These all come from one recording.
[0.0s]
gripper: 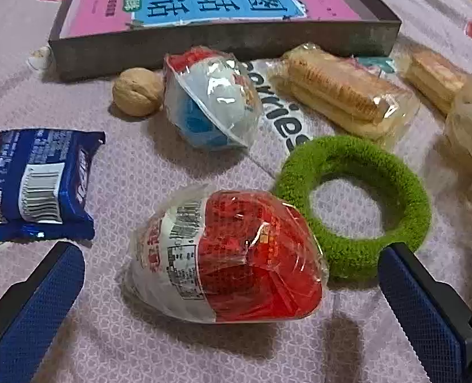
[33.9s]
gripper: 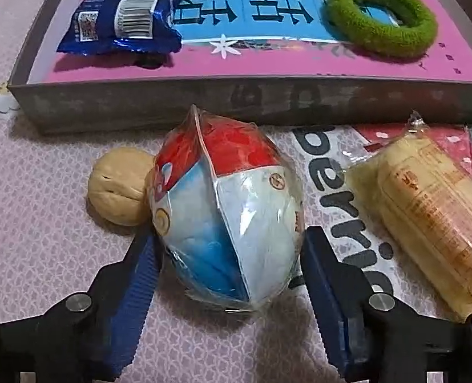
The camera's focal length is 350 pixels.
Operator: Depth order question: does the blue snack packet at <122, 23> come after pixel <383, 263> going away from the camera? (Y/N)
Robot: Y
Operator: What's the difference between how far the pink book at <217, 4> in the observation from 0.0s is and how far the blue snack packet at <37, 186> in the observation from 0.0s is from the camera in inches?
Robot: ~6 inches
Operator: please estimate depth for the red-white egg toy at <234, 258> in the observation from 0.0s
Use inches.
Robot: ~4 inches
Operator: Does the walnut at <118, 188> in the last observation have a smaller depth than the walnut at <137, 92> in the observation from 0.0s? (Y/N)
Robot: Y
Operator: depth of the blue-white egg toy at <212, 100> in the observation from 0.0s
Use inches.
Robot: ~7 inches
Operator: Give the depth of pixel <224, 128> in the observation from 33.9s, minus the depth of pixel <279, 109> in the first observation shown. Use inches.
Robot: -5 inches
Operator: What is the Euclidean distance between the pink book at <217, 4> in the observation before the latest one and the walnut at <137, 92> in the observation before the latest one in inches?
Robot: ~6 inches
